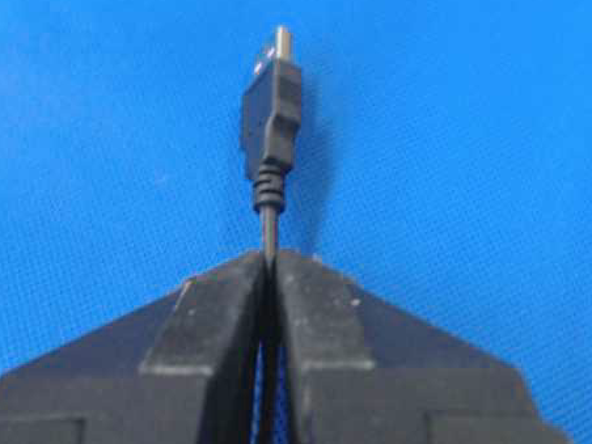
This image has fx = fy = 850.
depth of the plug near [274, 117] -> approx. 167 mm
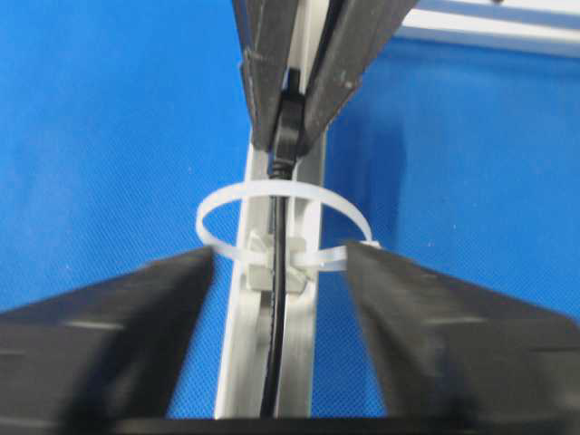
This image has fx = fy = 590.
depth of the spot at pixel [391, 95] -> approx. 277 mm
